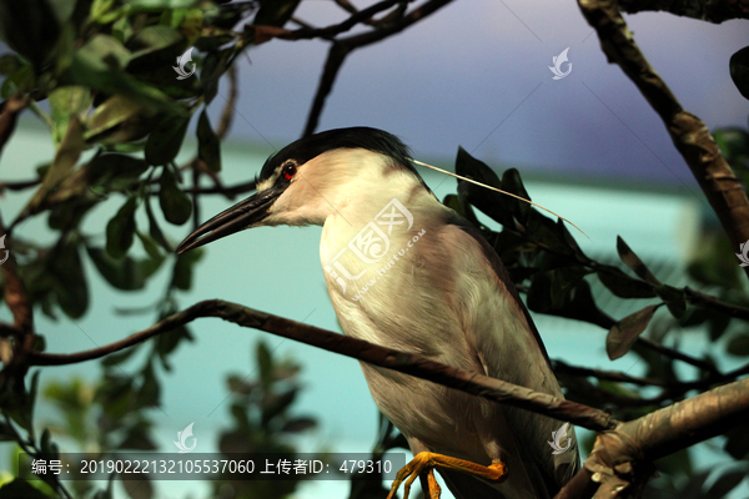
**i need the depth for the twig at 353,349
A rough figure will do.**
17 inches

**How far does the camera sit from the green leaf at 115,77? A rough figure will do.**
15 inches

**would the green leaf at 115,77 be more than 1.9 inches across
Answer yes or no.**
no

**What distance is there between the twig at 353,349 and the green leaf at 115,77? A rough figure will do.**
9 inches

